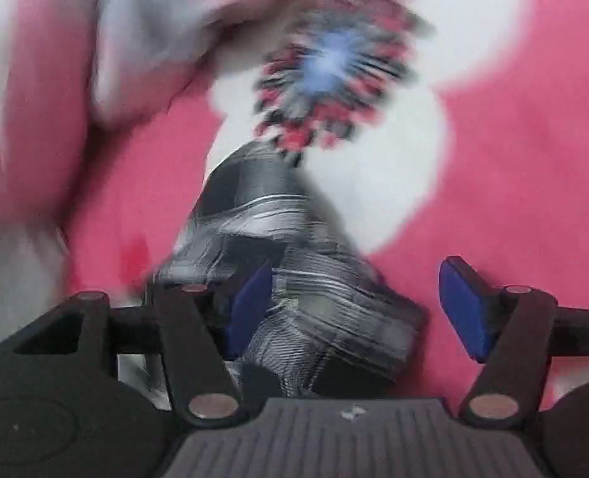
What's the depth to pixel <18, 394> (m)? About 0.060 m.
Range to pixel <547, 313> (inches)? About 3.2 in.
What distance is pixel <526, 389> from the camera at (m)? About 0.061 m.
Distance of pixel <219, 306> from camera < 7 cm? No.
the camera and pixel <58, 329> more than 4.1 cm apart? Yes.
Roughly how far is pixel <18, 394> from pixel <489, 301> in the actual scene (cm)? About 8.8 cm.
